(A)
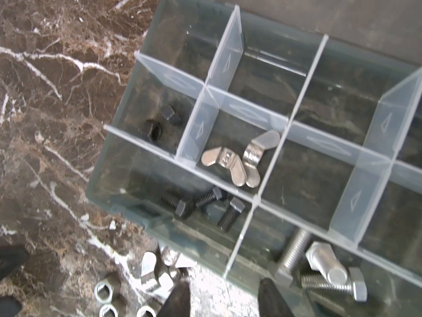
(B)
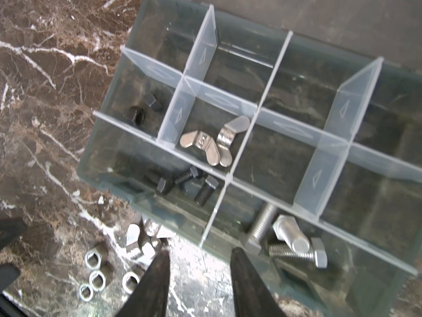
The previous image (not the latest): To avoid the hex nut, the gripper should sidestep right.
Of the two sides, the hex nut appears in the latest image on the left.
